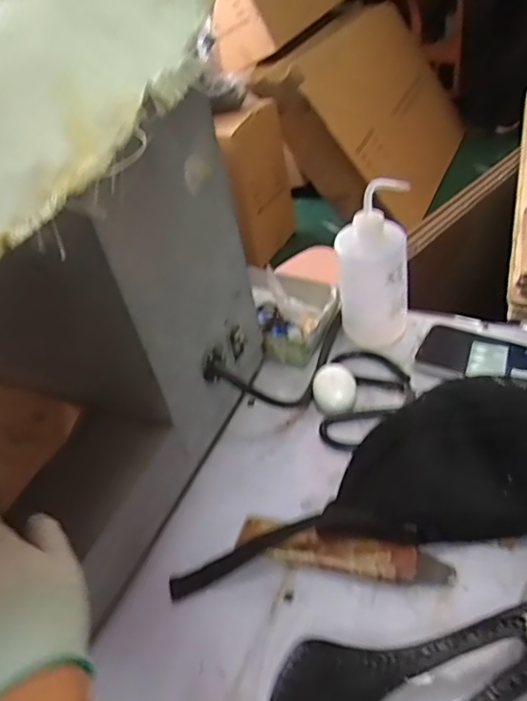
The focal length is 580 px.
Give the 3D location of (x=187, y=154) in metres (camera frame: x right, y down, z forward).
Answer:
(-0.064, -0.166, 0.496)

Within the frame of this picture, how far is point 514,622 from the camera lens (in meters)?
0.391

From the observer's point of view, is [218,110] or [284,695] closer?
[284,695]

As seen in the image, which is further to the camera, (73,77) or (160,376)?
(160,376)

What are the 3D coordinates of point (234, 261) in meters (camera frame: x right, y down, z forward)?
(-0.030, -0.091, 0.599)

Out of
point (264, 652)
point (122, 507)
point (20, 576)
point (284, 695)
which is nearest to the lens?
point (20, 576)

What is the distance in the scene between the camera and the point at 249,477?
23.43 inches

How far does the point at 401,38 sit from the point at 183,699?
8.121 ft

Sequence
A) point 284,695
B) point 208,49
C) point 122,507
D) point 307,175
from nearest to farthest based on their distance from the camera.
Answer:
point 284,695 < point 122,507 < point 208,49 < point 307,175

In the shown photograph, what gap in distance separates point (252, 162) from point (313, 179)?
1.033 feet

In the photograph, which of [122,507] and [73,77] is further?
[122,507]

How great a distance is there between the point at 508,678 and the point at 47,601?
0.303 m

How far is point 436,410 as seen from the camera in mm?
508

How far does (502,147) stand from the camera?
2.436 metres

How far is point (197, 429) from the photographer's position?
0.560 m

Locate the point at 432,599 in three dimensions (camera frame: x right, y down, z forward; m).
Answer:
(0.139, 0.205, 0.472)

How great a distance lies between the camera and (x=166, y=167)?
47.6cm

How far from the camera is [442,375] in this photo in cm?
63.8

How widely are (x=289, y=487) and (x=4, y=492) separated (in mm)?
264

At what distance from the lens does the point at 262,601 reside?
1.611 ft

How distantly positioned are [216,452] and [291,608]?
194 mm

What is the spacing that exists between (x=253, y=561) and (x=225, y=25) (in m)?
2.290

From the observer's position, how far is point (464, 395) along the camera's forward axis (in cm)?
51.7
